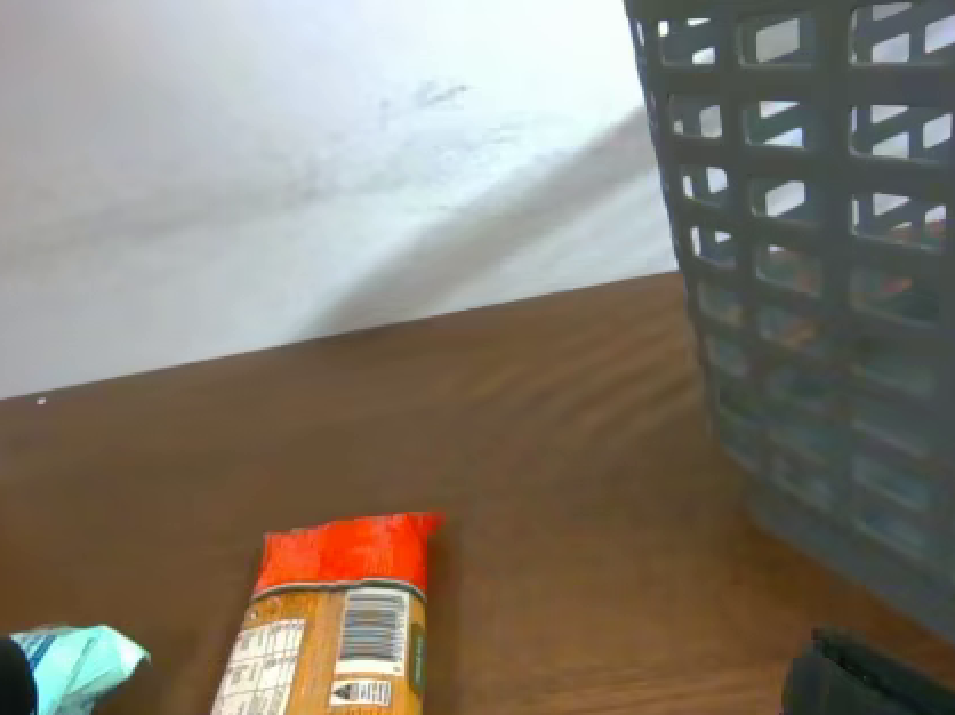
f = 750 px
- Along the tool's pointing axis, how far past the tip is the teal packet? In cm, please.
- Roughly 16.6 centimeters
- can u tell if the teal packet is left or right of gripper
- Left
